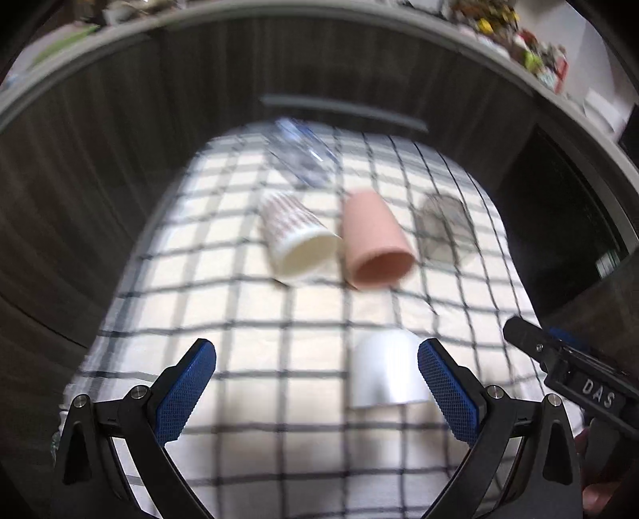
Give me the direct distance from pixel (422, 323) to pixel (225, 442). [inches]
9.8
what depth is pixel (225, 442) at
[inches]
6.9
From the camera's viewpoint, is pixel (322, 230) closer in than pixel (323, 178)? Answer yes or no.
yes
Camera-to-pixel (309, 367) range? [inches]
9.0
How far back from the lens is pixel (422, 323)? [inches]
10.4
Need depth of pixel (350, 186) from the camera. [inches]
14.7
Depth estimate for pixel (419, 201), please. [inches]
14.9
Distance from pixel (323, 178) to pixel (350, 186)? [inches]
1.7
